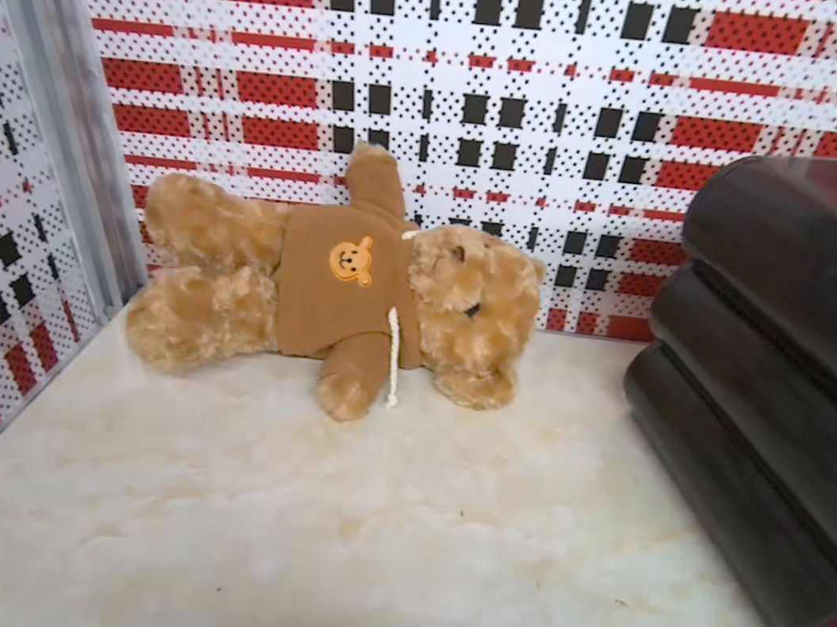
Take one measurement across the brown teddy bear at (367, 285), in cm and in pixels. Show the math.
True size ≈ 28.5 cm
Edge pixels: (147, 225), (531, 331)
Apparent size = √((531 − 147)² + (331 − 225)²) = 398 px
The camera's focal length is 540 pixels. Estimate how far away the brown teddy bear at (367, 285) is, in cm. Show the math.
Depth = focal length × true size ÷ apparent size = 540 × 28.5 ÷ 398 = 38.7 cm
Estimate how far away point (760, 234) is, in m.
0.280
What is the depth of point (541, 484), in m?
0.352
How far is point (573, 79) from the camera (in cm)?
42.7
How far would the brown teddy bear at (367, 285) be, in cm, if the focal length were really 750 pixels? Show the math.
Depth = focal length × true size ÷ apparent size = 750 × 28.5 ÷ 398 = 53.7 cm
